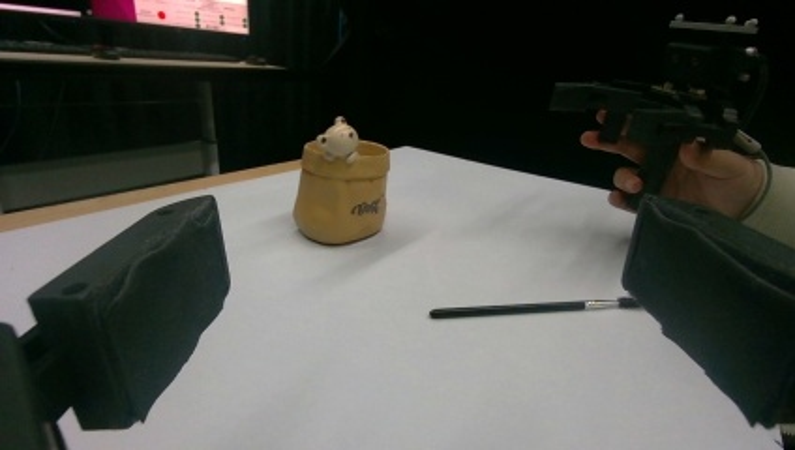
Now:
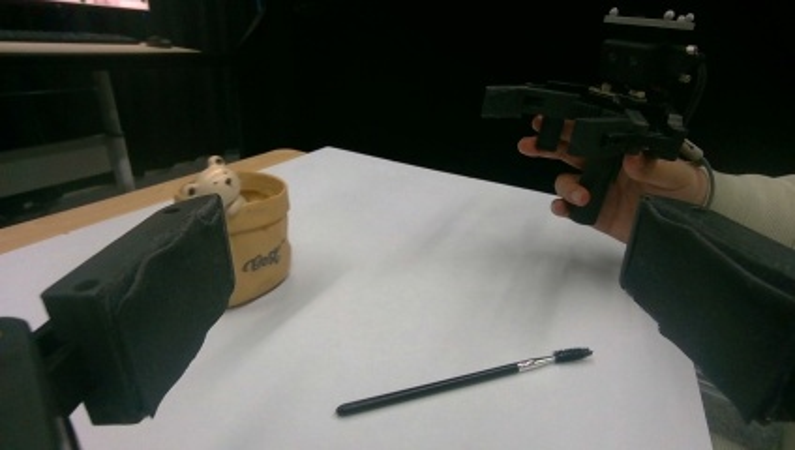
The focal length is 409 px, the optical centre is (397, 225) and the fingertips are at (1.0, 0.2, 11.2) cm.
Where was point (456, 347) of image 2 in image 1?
[525, 291]
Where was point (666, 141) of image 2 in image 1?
[720, 132]
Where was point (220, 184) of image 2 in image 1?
[345, 136]
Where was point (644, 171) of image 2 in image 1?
[699, 160]
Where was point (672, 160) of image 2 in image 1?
[725, 150]
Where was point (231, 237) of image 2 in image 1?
[345, 183]
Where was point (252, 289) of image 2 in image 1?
[354, 232]
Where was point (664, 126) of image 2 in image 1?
[720, 119]
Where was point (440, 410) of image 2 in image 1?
[516, 325]
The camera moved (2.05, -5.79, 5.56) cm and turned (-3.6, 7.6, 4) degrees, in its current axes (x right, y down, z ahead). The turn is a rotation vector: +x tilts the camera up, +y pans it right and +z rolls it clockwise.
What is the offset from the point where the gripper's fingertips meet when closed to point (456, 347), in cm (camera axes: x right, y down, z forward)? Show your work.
In image 1: (525, 291)
Lens distortion: small
Without the rotation = (525, 291) rotated by (3.6, -7.6, -4) degrees = (470, 256)
Disparity in y = 256 - 347 = -91 px
Pixels from centre = 256 - 225 = 31 px
Depth = (focal length * move down - pixels from centre * move ahead) / disparity = (409 * (-5.79) - 31 * 5.56) / (-91) = (-2368.11 - 172.36) / (-91) = -2540.47 / (-91) = 27.9 cm
Right of the camera = (x - centre x) * depth / focal length = (456 - 397) * 27.9 / 409 = 4.0 cm
Down from the camera = (y - centre y) * depth / focal length = (347 - 225) * 27.9 / 409 = 8.3 cm
Offset = (right, down, depth) - fingertips = (4.0, 8.3, 27.9) - (1.0, 0.2, 11.2) = (3.0, 8.1, 16.7) cm
Between the fingers? no
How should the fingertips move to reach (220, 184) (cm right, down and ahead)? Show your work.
In image 1: (345, 136)
Lens distortion: small
Without the rotation = (345, 136) rotated by (3.6, -7.6, -4) degrees = (280, 112)
Disparity in y = 112 - 184 = -72 px
Pixels from centre = 112 - 225 = -113 px
Depth = (focal length * move down - pixels from centre * move ahead) / disparity = (409 * (-5.79) - (-113) * 5.56) / (-72) = (-2368.11 - (-628.28)) / (-72) = -1739.83 / (-72) = 24.2 cm
Right of the camera = (x - centre x) * depth / focal length = (220 - 397) * 24.2 / 409 = -10.5 cm
Down from the camera = (y - centre y) * depth / focal length = (184 - 225) * 24.2 / 409 = -2.4 cm
Offset = (right, down, depth) - fingertips = (-10.5, -2.4, 24.2) - (1.0, 0.2, 11.2) = (-11.5, -2.6, 13.0) cm
Between the fingers? no
